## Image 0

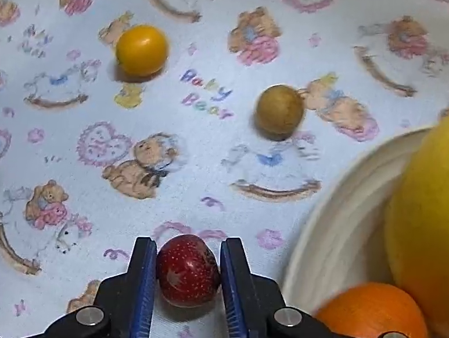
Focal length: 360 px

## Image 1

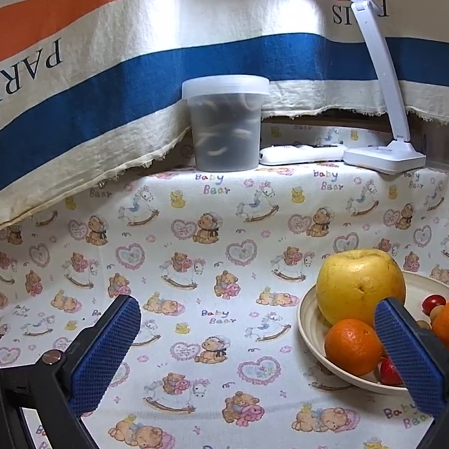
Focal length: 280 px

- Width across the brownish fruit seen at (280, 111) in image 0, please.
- 2.3 cm.
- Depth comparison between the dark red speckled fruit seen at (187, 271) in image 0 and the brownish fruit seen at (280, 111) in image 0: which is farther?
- The brownish fruit.
